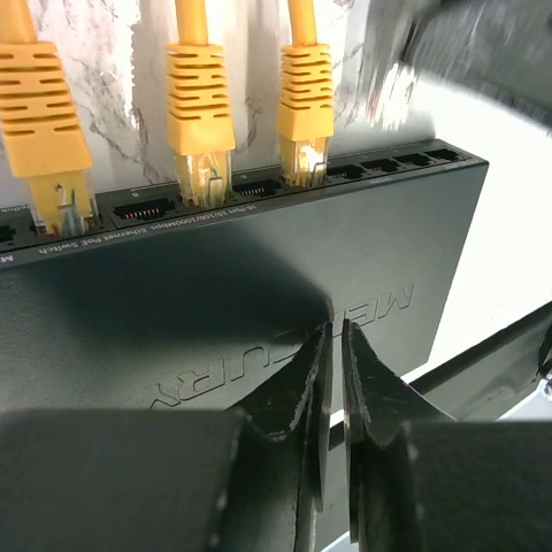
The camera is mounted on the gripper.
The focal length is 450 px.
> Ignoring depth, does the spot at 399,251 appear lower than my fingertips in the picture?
no
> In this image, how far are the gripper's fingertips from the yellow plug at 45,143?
9.6 cm
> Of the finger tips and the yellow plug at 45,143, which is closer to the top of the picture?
the yellow plug at 45,143
